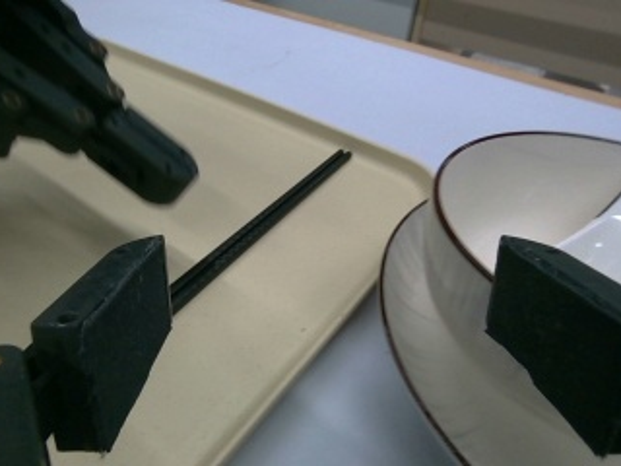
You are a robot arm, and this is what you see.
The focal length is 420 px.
[request] Compute the norm of the vector from point (503, 47) to the bowl at (522, 195).
1) 135.3 centimetres 2) 287.9 centimetres 3) 612.3 centimetres
[reply] 1)
[request] Compute the norm of the vector from the tray at (299, 292) to point (301, 68).
1) 13.1 centimetres 2) 27.4 centimetres 3) 19.0 centimetres
[reply] 2)
[request] Compute the norm of the vector from point (422, 298) to point (121, 61).
1) 25.0 centimetres 2) 35.4 centimetres
[reply] 2)
[request] Compute the norm of the vector from point (544, 24) to point (385, 235).
1) 79.9 centimetres 2) 214.3 centimetres 3) 130.8 centimetres
[reply] 3)
[request] Could you estimate how far point (422, 298) is from the camera?
1) 8.4 centimetres 2) 16.0 centimetres 3) 30.4 centimetres
[reply] 2)
[request] Give me the range from the camera to the bowl at (522, 195).
1) 27.9 centimetres 2) 17.5 centimetres 3) 6.8 centimetres 4) 10.9 centimetres
[reply] 2)
[request] the depth at the tray at (299, 292)?
1) 12.5 centimetres 2) 18.7 centimetres
[reply] 2)
[request] Am I right that point (247, 214) is closer to the camera than point (301, 68), or not?
1) Yes 2) No
[reply] 1)
